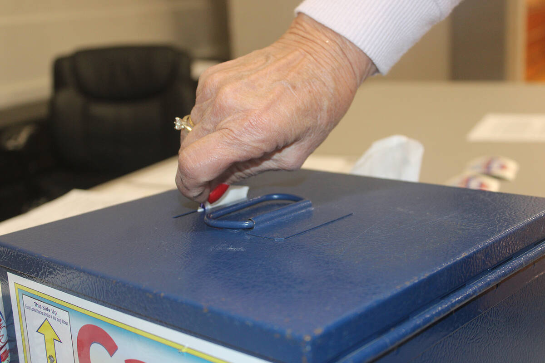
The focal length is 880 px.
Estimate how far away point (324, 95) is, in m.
1.156
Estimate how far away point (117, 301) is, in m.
0.972
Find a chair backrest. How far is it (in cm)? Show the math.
Position in the image: (119, 105)
Edges: (53, 137), (190, 74)
Apparent span = √((190 - 53)² + (137 - 74)²) = 151 px
Physical span ≈ 50.0 cm
Depth = focal length × physical span / apparent span = 880 × 50.0 / 151 = 291.4 cm
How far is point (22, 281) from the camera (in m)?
1.082
